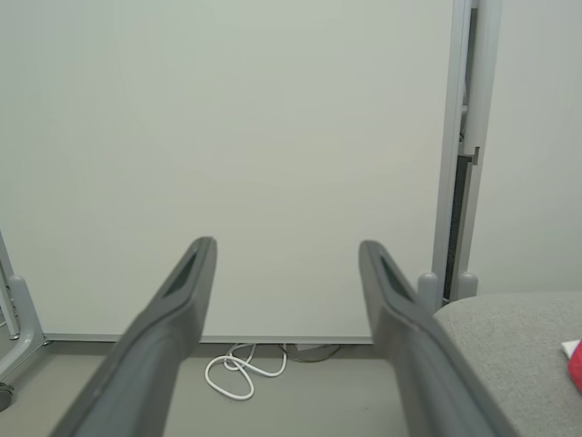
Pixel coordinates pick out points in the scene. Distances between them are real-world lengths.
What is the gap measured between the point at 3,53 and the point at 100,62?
7.88 inches

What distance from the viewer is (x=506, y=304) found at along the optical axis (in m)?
0.44

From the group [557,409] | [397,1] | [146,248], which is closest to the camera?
[557,409]

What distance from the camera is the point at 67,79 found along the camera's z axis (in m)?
0.69

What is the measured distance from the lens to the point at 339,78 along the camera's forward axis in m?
0.65

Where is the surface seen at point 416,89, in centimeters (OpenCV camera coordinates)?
(22.2, -22.9, 64.9)

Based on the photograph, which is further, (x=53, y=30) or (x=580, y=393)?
(x=53, y=30)

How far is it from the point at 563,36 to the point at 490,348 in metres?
0.55

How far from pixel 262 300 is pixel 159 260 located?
0.814 ft

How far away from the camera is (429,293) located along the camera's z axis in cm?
76.3

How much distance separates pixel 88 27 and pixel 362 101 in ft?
1.70

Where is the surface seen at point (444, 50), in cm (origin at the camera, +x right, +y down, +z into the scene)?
(26.2, -28.8, 62.4)

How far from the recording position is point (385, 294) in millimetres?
85

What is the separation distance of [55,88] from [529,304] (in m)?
0.87

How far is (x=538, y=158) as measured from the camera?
0.67 meters

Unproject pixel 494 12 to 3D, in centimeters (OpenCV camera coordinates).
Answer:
(33.7, -34.1, 59.8)

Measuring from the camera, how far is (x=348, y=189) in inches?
28.22

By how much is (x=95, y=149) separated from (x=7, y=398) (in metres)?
0.58

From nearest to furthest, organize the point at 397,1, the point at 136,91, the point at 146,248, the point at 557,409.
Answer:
the point at 557,409 → the point at 397,1 → the point at 136,91 → the point at 146,248

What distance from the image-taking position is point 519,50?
2.004ft

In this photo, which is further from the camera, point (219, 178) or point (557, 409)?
point (219, 178)

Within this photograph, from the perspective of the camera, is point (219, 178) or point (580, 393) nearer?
point (580, 393)

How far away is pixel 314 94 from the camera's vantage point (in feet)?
2.19
